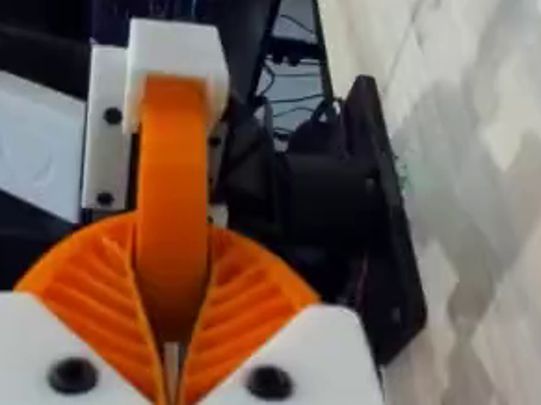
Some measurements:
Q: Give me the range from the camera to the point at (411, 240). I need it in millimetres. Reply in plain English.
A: The depth is 427 millimetres.
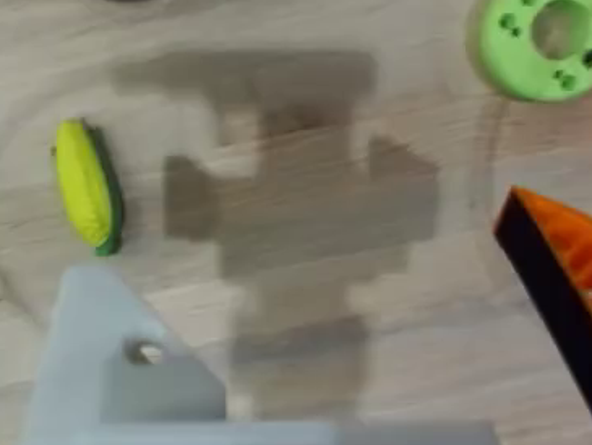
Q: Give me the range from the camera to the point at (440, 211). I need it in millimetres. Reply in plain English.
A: The depth is 455 millimetres.
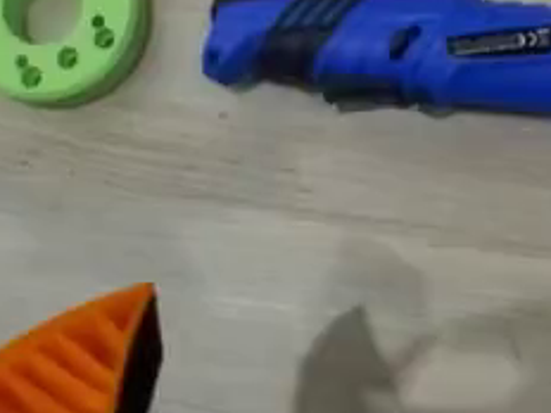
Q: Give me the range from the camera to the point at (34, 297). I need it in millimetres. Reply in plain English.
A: The depth is 424 millimetres.
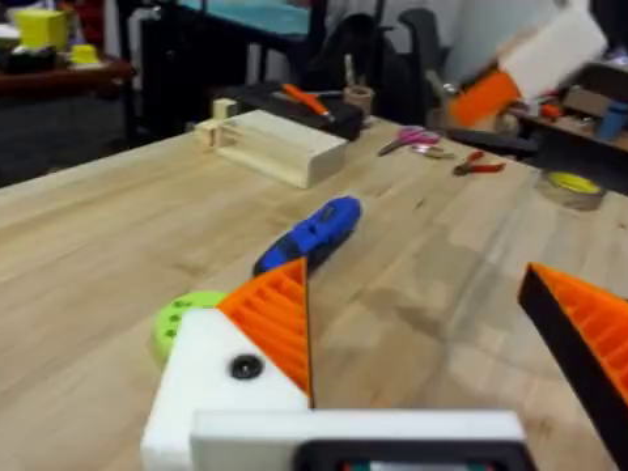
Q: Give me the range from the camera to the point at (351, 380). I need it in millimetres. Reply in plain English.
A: The depth is 411 millimetres.
